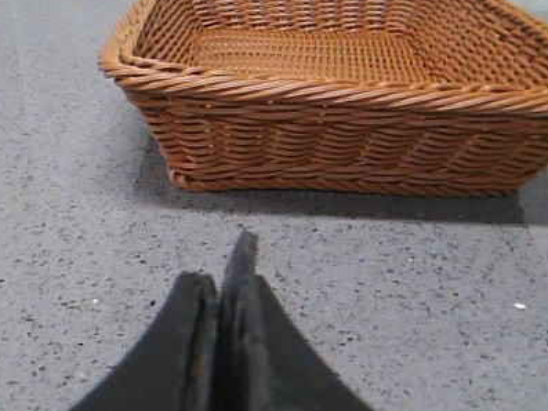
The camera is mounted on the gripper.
The photo places the spot at (160, 345) at a depth of 91 mm.
The spot at (25, 312) lies at a distance from the spot at (461, 149) of about 194 mm.
From where the picture was taken, the spot at (94, 102) is about 422 mm away.
